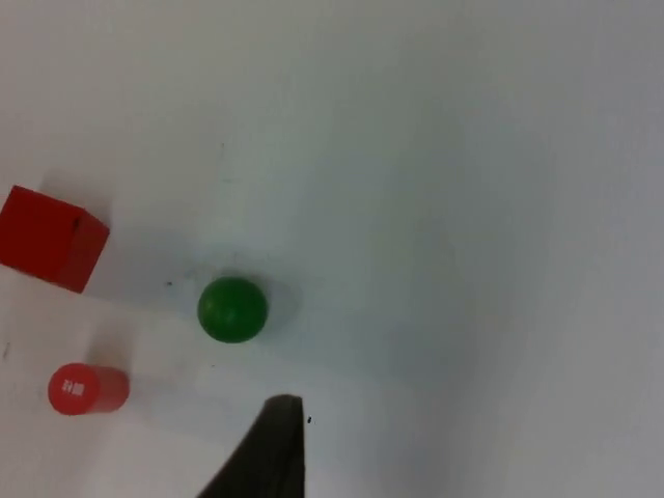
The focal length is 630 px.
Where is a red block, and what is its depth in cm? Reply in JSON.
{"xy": [52, 241], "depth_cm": 38.8}
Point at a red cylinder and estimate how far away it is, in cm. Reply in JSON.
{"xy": [81, 388], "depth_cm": 35.7}
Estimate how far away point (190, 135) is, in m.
0.461
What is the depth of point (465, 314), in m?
0.432
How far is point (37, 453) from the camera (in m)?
0.405
